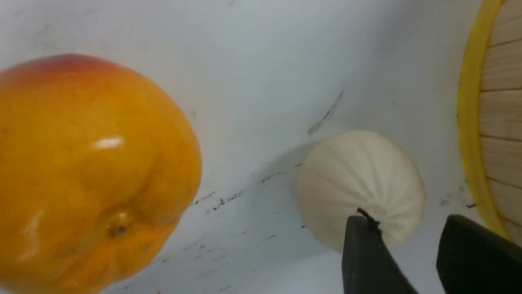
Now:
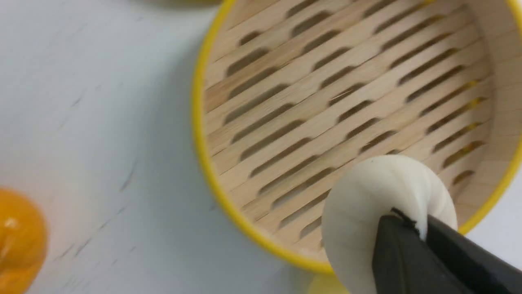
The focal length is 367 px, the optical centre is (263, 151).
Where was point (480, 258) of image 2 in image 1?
on the gripper
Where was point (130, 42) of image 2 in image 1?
out of view
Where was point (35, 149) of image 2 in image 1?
[189, 19]
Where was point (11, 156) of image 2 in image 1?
[147, 19]
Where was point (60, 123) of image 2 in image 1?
out of view
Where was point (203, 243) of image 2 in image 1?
[409, 245]
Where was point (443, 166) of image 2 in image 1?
out of view
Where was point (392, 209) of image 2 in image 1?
on the gripper
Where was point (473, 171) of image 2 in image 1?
out of view
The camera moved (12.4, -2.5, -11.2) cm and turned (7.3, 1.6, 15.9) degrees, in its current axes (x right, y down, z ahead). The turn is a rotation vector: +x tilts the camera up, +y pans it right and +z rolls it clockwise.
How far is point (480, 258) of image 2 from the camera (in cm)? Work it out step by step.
Match in image 1: it moves with the camera, so can't triangulate
Estimated depth ≈ 8.9 cm
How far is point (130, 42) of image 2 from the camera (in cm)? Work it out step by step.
Match in image 1: out of view, so can't triangulate
Estimated depth ≈ 29.0 cm
